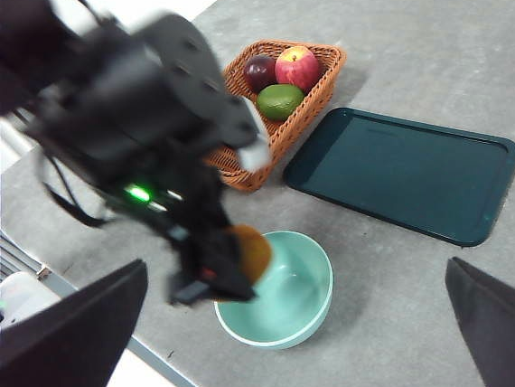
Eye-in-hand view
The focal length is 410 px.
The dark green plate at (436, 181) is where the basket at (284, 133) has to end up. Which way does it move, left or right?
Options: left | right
right
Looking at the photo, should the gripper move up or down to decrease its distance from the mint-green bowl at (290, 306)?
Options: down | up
down
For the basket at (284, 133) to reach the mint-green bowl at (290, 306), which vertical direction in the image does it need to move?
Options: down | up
down
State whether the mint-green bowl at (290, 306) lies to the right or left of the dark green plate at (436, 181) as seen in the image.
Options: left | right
left
